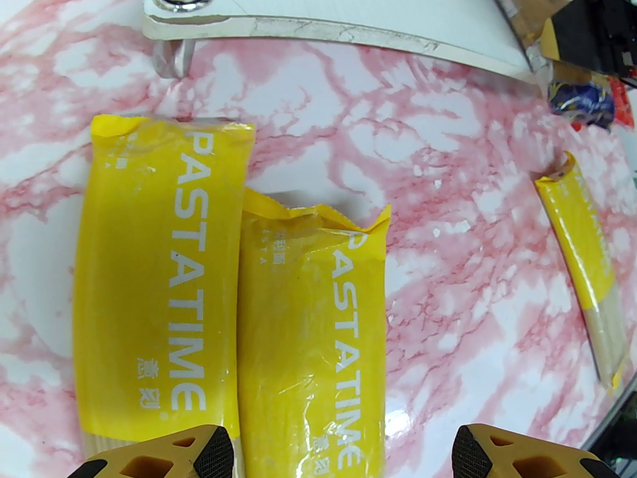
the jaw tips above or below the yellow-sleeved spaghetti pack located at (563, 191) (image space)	Below.
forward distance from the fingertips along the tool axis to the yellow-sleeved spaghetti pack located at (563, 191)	23.7 cm.
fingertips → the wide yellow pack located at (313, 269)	9.3 cm.
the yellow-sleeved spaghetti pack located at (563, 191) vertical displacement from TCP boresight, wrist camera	0.4 cm up.
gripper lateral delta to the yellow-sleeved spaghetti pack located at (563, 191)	23.6 cm to the right.
